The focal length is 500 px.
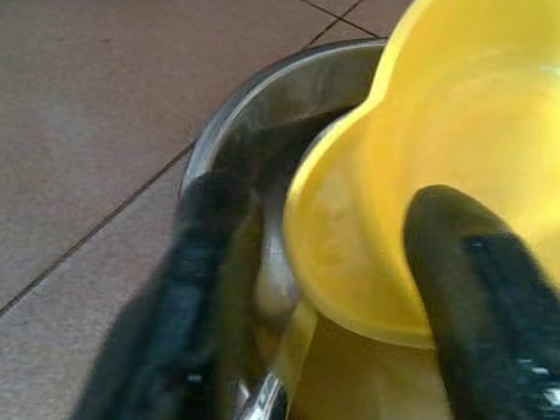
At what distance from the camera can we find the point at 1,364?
123 mm

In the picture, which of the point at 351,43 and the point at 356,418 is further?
the point at 351,43

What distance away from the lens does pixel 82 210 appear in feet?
0.492

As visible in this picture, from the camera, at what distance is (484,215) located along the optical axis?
8.5cm

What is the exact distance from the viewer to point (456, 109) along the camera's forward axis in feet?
0.462

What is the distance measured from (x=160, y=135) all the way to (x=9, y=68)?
0.064 m

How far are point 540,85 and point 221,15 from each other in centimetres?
13.8

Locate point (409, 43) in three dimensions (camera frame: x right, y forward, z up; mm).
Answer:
(30, 110, 39)

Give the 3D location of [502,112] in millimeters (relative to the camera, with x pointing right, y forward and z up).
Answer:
(68, 144, 30)

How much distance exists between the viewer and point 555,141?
14.5cm

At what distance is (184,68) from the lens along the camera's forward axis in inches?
7.60

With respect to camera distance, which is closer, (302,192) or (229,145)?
(302,192)

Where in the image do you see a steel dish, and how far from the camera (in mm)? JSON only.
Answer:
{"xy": [276, 132], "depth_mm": 154}

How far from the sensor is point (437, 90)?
13.7 centimetres

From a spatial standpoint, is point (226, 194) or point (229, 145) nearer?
point (226, 194)

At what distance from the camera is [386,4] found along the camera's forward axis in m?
0.243

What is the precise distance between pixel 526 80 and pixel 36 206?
15.2 cm

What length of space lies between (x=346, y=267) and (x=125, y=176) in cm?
8.3
